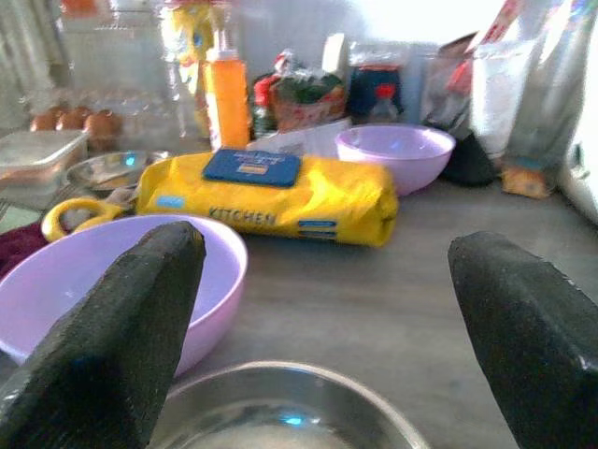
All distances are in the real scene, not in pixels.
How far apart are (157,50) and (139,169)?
26.8cm

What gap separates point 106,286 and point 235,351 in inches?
7.79

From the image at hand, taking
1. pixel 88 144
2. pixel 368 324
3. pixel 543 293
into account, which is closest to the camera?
pixel 543 293

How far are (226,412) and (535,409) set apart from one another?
6.33 inches

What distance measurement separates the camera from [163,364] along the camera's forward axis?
0.074 meters

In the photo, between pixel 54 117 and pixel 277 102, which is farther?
pixel 54 117

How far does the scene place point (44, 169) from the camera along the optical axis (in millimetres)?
477

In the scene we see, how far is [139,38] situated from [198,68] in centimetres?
14.6

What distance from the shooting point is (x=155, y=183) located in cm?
36.8

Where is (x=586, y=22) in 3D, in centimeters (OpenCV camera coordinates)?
(34.2, -23.4, 44.8)

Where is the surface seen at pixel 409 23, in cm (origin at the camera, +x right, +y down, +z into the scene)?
(16.7, -29.2, 55.9)

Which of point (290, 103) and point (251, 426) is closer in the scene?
point (251, 426)

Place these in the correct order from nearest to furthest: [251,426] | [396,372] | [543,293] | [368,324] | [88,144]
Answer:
[543,293], [251,426], [396,372], [368,324], [88,144]

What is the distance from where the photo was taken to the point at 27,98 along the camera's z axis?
82.7cm

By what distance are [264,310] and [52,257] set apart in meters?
0.149

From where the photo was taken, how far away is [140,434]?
2.58 inches

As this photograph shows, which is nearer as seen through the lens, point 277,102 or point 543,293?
point 543,293

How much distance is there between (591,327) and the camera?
58mm

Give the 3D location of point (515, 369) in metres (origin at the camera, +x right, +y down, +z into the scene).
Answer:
(0.041, 0.028, 0.071)

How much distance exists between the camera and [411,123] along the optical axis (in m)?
0.549

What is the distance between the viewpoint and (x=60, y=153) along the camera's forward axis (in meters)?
0.508

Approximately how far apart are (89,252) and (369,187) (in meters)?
0.227

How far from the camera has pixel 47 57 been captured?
2.510 ft
